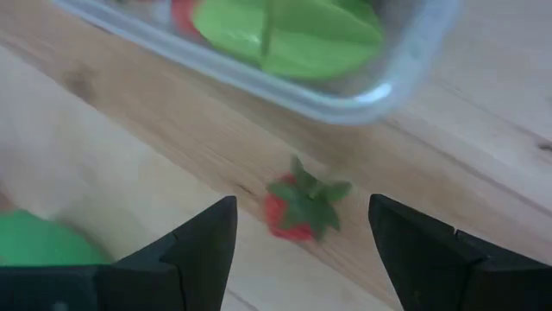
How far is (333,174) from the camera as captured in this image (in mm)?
142

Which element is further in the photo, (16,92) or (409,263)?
(16,92)

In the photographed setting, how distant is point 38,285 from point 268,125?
0.121 meters

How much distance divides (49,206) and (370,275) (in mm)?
202

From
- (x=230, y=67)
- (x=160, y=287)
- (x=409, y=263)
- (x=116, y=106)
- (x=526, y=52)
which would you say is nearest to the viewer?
(x=160, y=287)

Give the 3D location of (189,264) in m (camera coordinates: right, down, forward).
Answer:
(-0.020, 0.024, 0.062)

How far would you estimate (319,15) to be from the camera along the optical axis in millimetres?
95

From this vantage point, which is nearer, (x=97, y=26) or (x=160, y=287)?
(x=160, y=287)

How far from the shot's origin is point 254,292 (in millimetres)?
154

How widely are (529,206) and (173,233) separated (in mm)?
150

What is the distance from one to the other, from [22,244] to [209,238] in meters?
0.133

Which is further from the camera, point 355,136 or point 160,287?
point 355,136

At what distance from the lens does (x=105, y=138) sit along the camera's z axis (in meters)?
0.170

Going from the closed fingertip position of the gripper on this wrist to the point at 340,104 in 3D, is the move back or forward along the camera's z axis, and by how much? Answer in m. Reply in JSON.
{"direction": "back", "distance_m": 0.019}

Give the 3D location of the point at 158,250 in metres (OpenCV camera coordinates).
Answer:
(-0.028, 0.022, 0.064)

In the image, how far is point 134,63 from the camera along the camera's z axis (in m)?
0.164

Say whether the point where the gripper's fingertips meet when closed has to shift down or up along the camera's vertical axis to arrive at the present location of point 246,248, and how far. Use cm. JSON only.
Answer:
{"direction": "down", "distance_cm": 3.2}

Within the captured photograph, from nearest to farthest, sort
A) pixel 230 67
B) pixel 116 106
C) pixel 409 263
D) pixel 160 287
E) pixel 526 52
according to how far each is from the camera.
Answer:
pixel 160 287
pixel 409 263
pixel 230 67
pixel 526 52
pixel 116 106

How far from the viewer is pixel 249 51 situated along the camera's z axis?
0.359 ft

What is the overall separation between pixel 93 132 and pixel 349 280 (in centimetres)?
17.2

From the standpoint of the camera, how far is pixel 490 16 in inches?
4.94

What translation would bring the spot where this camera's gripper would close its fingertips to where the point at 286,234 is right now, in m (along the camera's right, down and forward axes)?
(-0.006, 0.015, 0.012)

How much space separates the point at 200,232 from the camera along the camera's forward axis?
7.3 centimetres

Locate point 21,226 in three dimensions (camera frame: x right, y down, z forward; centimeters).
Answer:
(-13.6, 3.7, 14.7)

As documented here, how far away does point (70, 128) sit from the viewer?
6.90 inches

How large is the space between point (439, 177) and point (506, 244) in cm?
4.2

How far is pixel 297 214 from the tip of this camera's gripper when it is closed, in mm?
10
